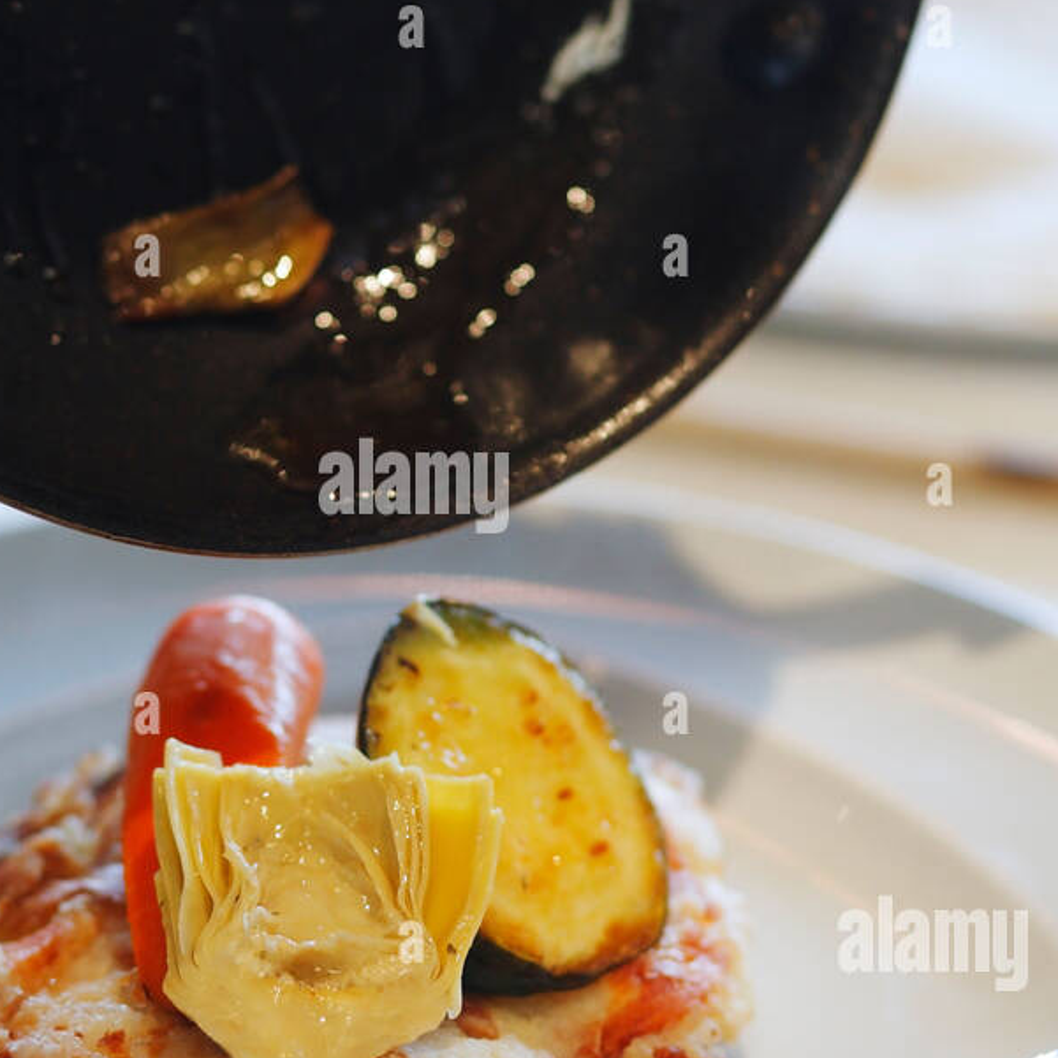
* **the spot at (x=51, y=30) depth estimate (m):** 0.379
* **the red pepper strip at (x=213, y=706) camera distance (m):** 0.385
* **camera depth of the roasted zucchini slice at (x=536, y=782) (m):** 0.378
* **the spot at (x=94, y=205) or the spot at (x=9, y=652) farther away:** spot at (x=9, y=652)
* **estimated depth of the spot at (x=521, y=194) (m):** 0.401
